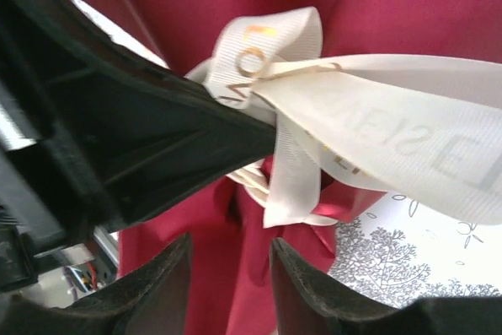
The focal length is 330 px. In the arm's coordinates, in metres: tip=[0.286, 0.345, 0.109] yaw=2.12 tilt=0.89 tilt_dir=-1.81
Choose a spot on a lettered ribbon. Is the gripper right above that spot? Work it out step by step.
Lettered ribbon: at (407, 124)
Spot straight below the gripper: (266, 227)
Offset right in the image ≈ 0.063 m
Offset up in the image ≈ 0.054 m
Image right, in the arm's axes = (cos(yaw), sin(yaw)) = (cos(2.12), sin(2.12)) = (-0.522, 0.853)
Image up, in the arm's axes = (-sin(yaw), cos(yaw)) = (-0.853, -0.522)
Move = offset right · image right + offset up · image up = 0.063 · (-0.522, 0.853) + 0.054 · (-0.853, -0.522) = (-0.079, 0.026) m
Goal = tip + move = (0.286, 0.345) + (-0.079, 0.026) = (0.207, 0.371) m
Length of the move = √((-0.079)² + 0.026²) = 0.083 m
Lined up (within 0.02 m)? 0.083 ≥ 0.02, so no
